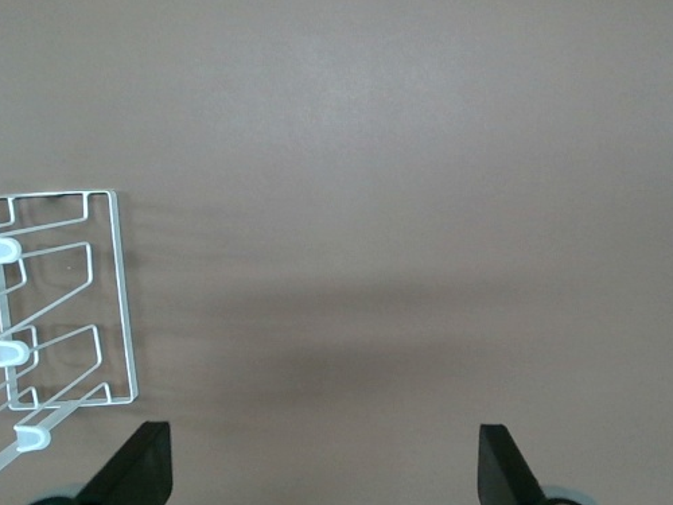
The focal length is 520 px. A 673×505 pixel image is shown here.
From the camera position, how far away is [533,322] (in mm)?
545

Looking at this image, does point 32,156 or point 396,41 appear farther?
point 32,156

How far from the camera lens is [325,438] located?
1.884ft

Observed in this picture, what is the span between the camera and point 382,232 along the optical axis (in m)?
0.54

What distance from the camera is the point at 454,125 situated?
517 millimetres

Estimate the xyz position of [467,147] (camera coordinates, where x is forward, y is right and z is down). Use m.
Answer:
(0.520, 0.133, -0.106)

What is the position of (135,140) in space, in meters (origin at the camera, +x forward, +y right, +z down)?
(0.532, -0.203, -0.113)

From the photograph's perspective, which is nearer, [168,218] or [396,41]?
[396,41]

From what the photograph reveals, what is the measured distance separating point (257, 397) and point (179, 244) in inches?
7.22

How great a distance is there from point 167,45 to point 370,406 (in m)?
0.43

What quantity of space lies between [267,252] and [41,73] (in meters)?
0.29

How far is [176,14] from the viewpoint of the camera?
511mm

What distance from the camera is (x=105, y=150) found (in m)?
0.54

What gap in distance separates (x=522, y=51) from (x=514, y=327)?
0.28m

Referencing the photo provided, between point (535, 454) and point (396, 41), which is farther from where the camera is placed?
point (535, 454)

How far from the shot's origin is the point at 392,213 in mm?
533

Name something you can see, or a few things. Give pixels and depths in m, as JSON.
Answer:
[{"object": "rack", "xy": [54, 302], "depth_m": 0.562}]

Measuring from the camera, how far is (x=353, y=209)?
0.53 metres
